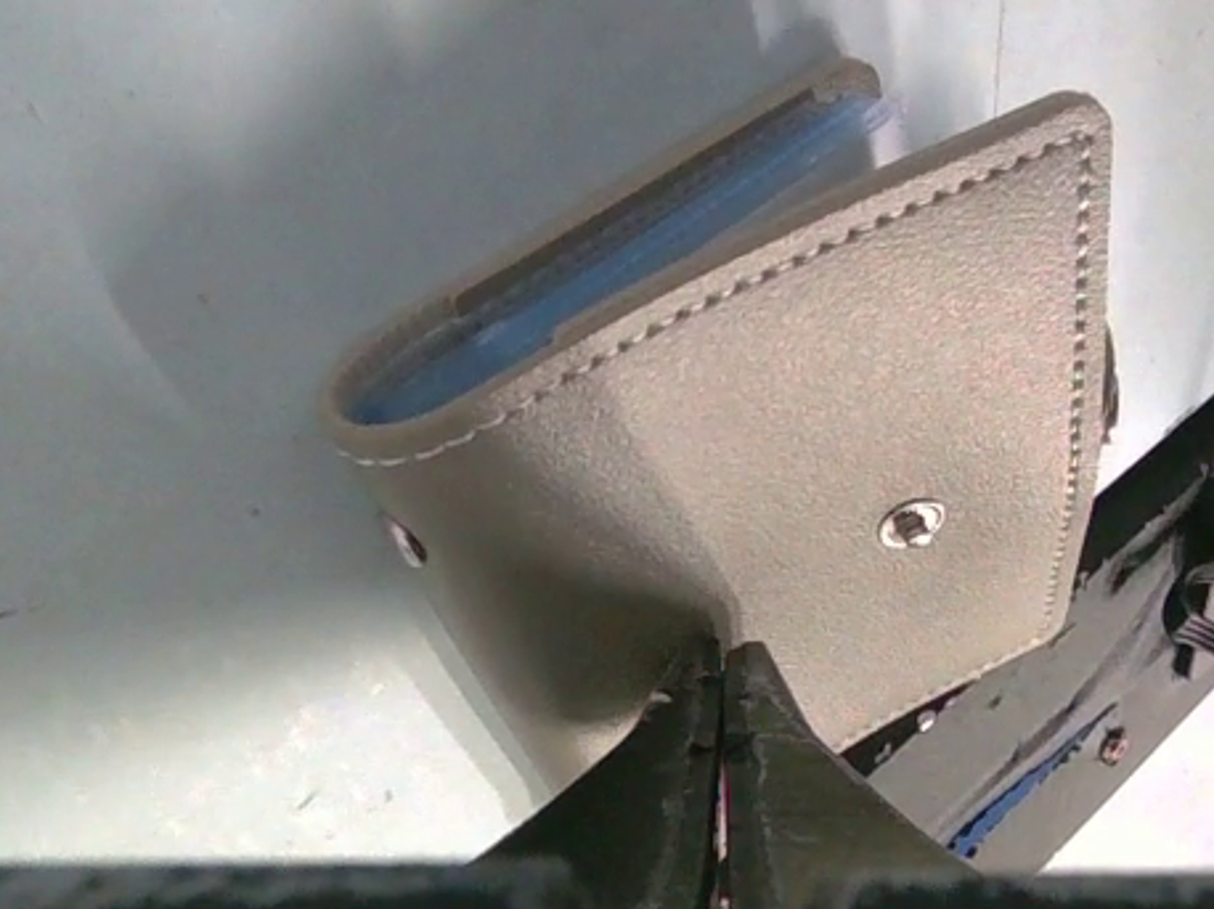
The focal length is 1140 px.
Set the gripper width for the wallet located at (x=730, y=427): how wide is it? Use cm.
approx. 8.1 centimeters

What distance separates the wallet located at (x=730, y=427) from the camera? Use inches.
approx. 4.7 inches

